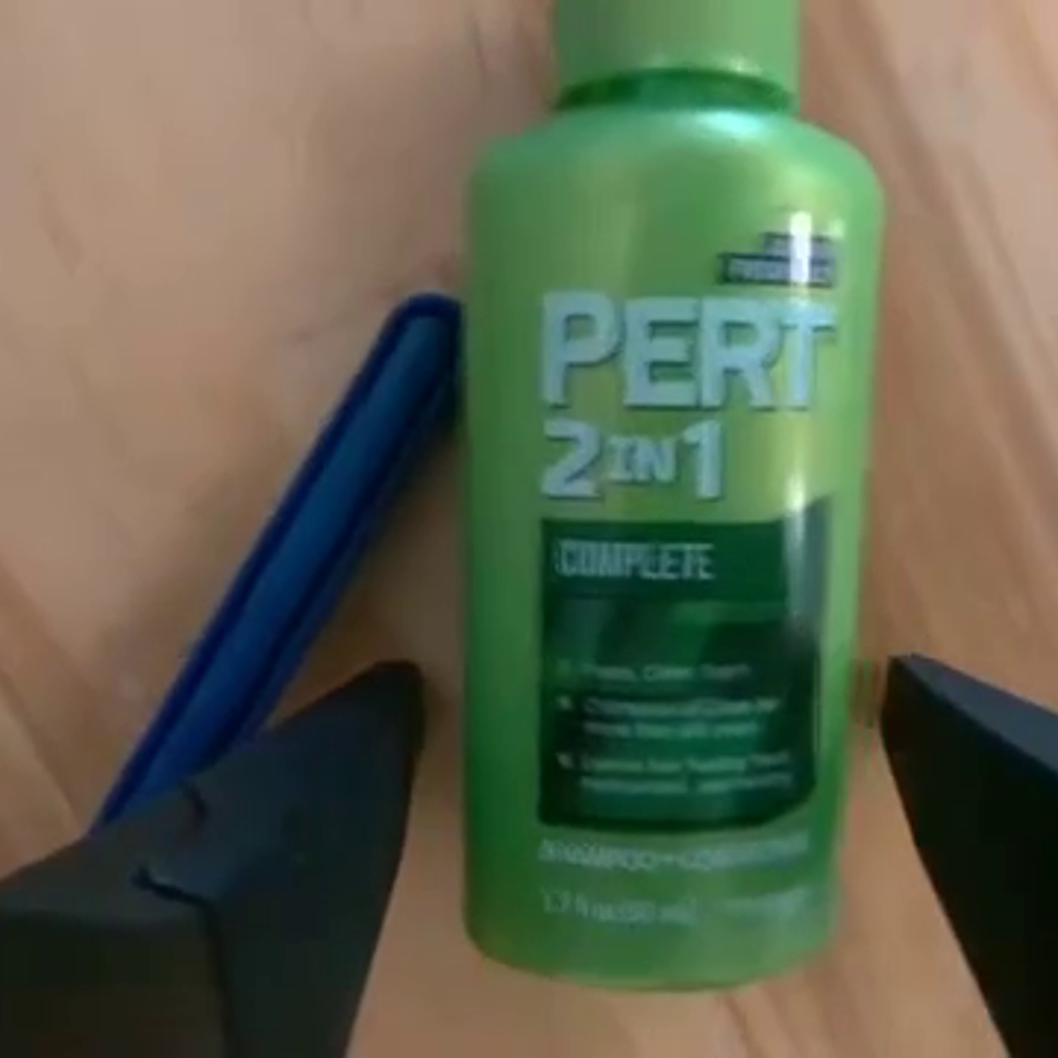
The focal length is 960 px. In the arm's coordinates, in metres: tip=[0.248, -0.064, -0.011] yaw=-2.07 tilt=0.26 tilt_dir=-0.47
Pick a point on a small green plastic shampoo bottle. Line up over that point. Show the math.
Small green plastic shampoo bottle: pixel (668, 474)
Where the gripper would land: (669, 689)
Offset right in the picture ≈ -0.003 m
Offset up in the picture ≈ 0.026 m
Picture right, in the arm's axes = (cos(yaw), sin(yaw)) = (cos(-2.07), sin(-2.07)) = (-0.479, -0.878)
Picture up, in the arm's axes = (-sin(yaw), cos(yaw)) = (0.878, -0.479)
Move = offset right * picture right + offset up * picture up = -0.003 * (-0.479, -0.878) + 0.026 * (0.878, -0.479) = (0.024, -0.010) m
Target = tip + move = (0.248, -0.064) + (0.024, -0.010) = (0.272, -0.074) m
Length of the move = sqrt(0.024^2 + (-0.010)^2) = 0.026 m
Lined up before the move (within 0.02 m)? 0.026 >= 0.02, so no
